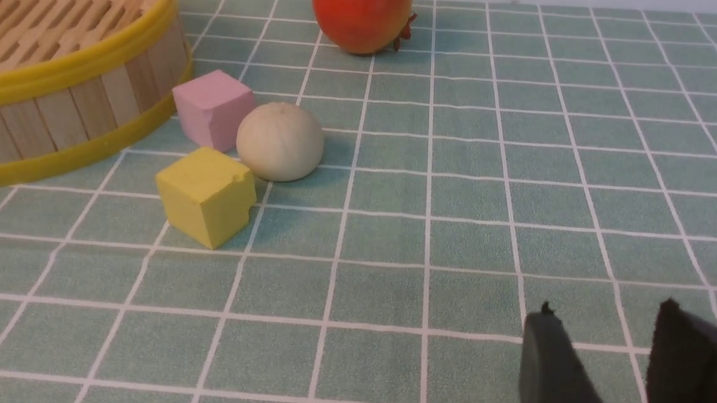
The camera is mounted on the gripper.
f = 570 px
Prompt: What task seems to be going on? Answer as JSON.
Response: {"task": "picking up small objects from a table"}

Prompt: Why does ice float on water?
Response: Ice floats because it is less dense than liquid water.

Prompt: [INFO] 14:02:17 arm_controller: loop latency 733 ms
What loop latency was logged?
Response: 733 ms

Prompt: If you measured straight from the surface at (690, 244) to the basket at (102, 102) with a ruler, what would you get? Roughly is fine.
Response: About 353 mm

Prompt: Give me the depth of the surface at (573, 8). Roughly is fine.
Response: About 542 mm

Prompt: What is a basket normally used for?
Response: A basket is normally used for holding or carrying things.

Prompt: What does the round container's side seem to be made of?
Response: Wood or bamboo

